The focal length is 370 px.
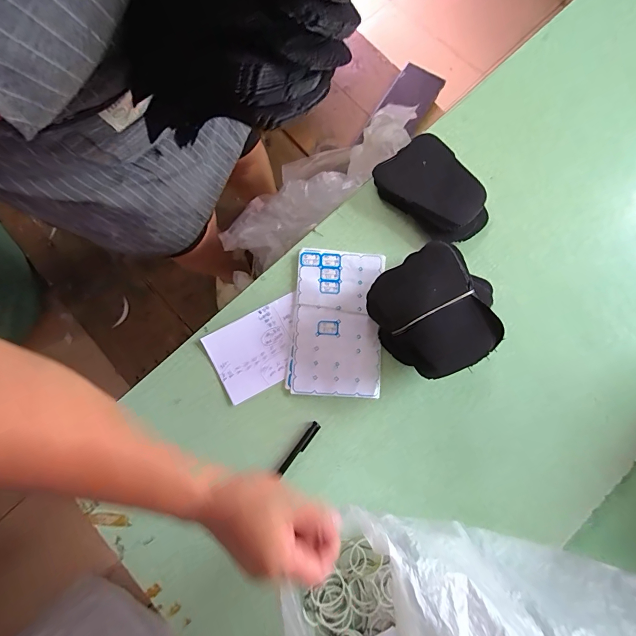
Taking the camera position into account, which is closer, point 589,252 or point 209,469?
point 209,469

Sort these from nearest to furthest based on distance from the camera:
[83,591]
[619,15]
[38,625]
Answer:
[619,15], [38,625], [83,591]

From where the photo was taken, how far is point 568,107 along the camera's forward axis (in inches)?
24.39

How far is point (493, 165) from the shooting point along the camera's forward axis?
1.879 ft

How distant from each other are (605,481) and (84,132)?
71.5 centimetres

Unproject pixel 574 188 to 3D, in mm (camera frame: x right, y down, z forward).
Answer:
(396, -200, 575)

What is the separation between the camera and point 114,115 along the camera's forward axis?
1.150 ft

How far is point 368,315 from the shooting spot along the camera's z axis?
1.697ft

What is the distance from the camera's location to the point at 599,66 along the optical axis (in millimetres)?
631

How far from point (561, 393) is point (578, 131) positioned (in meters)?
0.430

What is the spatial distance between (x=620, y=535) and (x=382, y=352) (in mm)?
364

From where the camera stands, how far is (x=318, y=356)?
50.4cm

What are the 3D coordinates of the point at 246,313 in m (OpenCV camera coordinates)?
(-0.101, -0.007, 0.528)

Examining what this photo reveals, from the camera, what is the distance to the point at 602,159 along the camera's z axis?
0.596m

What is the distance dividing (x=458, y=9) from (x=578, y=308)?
5.166ft

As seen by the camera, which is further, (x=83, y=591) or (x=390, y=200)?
(x=83, y=591)

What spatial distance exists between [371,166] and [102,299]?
902 mm

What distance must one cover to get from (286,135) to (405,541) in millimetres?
1204

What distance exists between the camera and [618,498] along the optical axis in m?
0.476

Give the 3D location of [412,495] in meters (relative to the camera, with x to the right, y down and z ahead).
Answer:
(0.121, 0.228, 0.480)

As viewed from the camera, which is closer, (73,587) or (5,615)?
(5,615)

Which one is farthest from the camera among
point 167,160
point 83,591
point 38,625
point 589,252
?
point 83,591

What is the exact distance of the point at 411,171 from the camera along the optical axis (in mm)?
531
